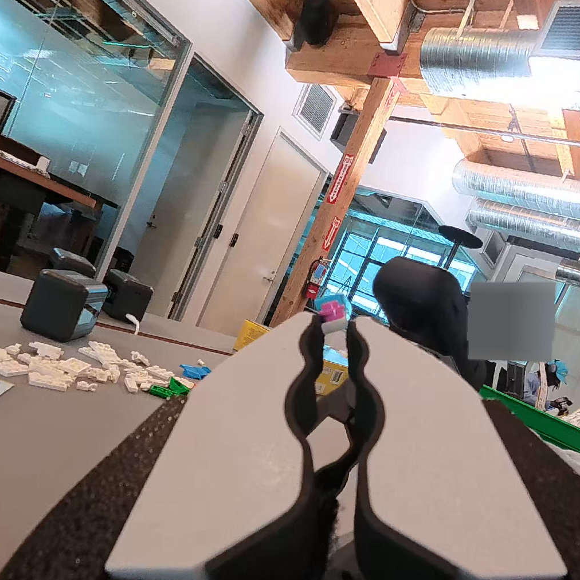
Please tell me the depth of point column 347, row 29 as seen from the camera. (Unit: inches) 183.1 in.
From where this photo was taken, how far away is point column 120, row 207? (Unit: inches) 168.1 in.
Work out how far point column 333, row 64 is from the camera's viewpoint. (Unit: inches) 182.9 in.
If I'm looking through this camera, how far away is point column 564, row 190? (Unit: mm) 4644 mm.
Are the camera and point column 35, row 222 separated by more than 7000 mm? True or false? False.
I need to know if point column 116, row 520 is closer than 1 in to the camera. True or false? False.
